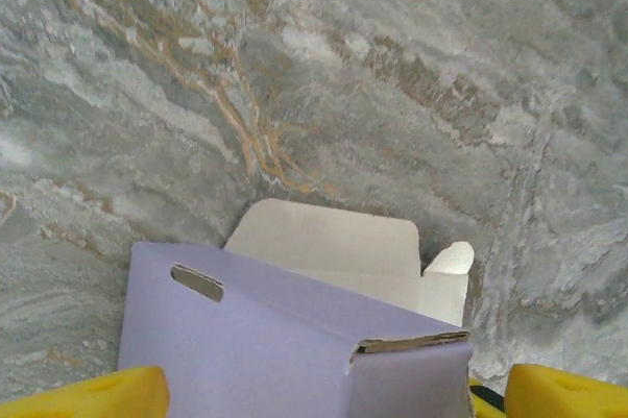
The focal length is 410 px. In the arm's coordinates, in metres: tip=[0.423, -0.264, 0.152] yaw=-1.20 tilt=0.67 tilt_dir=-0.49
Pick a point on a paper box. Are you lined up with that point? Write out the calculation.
Paper box: pixel (305, 380)
Spot straight below the gripper: (201, 298)
Error right in the picture ≈ -0.007 m (measured parallel to the ground, though from here the point appears right of the landing spot)
Error up in the picture ≈ 0.003 m
Picture right, in the arm's axes = (cos(yaw), sin(yaw)) = (cos(-1.20), sin(-1.20)) = (0.362, -0.932)
Picture up, in the arm's axes = (-sin(yaw), cos(yaw)) = (0.932, 0.362)
Move = error right × picture right + error up × picture up = -0.007 × (0.362, -0.932) + 0.003 × (0.932, 0.362) = (0.000, 0.008) m
Target = tip + move = (0.423, -0.264) + (0.000, 0.008) = (0.423, -0.256) m
Length of the move = √(0.000² + 0.008²) = 0.008 m
Lined up (within 0.02 m)? 0.008 < 0.02, so yes
